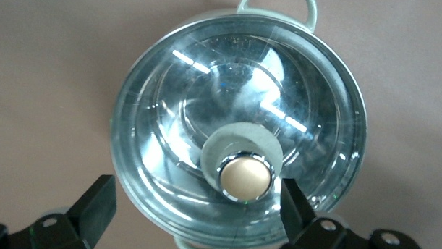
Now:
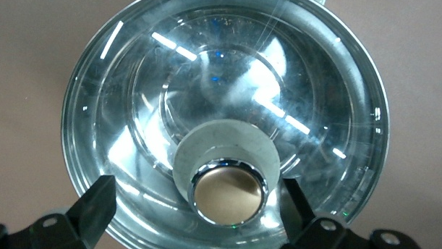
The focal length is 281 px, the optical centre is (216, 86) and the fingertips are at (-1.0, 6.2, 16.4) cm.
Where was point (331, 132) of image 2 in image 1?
[323, 129]
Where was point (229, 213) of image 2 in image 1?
[246, 192]
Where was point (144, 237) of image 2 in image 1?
[173, 219]
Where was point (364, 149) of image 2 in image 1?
[349, 142]
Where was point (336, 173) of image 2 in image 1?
[328, 162]
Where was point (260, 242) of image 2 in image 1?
[264, 221]
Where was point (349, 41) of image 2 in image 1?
[333, 59]
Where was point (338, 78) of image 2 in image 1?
[327, 87]
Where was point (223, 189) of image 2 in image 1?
[241, 174]
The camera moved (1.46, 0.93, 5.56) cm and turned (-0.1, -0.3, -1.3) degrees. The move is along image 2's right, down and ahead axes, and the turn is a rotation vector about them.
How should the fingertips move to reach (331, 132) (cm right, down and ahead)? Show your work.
Match in image 1: (323, 129)
Lens distortion: small
With the camera's turn undone = (323, 129) rotated by (0.1, 0.3, 1.3) degrees = (324, 131)
Parallax in x = 324 − 331 = -7 px, too small to triangulate
Estimated depth ≈ 22.9 cm
Right of the camera = (x − centre x) × depth / focal length = (331 − 216) × 22.9 / 281 = 9.4 cm
Down from the camera = (y − centre y) × depth / focal length = (132 − 86) × 22.9 / 281 = 3.7 cm
From the fingertips = (right, down, depth) − fingertips = (9.4, 3.7, 22.9) − (-1.0, 6.2, 16.4) = (10.4, -2.5, 6.5) cm
Would the fingertips close on that exact spot? no
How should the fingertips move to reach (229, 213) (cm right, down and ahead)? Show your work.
Match in image 1: (246, 192)
Lens distortion: small
With the camera's turn undone = (246, 192) rotated by (0.1, 0.3, 1.3) degrees = (245, 192)
Parallax in y = 192 − 213 = -21 px
Pixels from centre = 192 − 86 = 106 px
Depth = (focal length × move down − pixels from centre × move ahead) / parallax = (281 × 0.93 − 106 × 5.56) / (-21) = (261.33 − 589.36) / (-21) = -328.03 / (-21) = 15.6 cm
Right of the camera = (x − centre x) × depth / focal length = (229 − 216) × 15.6 / 281 = 0.7 cm
Down from the camera = (y − centre y) × depth / focal length = (213 − 86) × 15.6 / 281 = 7.1 cm
From the fingertips = (right, down, depth) − fingertips = (0.7, 7.1, 15.6) − (-1.0, 6.2, 16.4) = (1.7, 0.9, -0.8) cm
Would the fingertips close on that exact spot? yes
